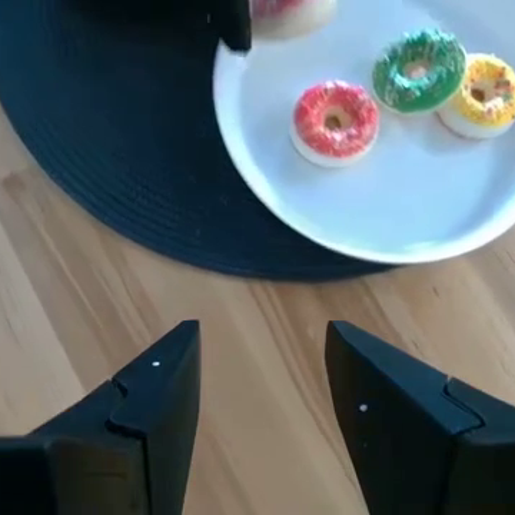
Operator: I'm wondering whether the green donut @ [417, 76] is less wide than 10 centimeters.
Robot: Yep.
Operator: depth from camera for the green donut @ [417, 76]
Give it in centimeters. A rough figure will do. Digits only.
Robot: 25
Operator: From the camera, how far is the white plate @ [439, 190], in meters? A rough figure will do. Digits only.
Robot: 0.26
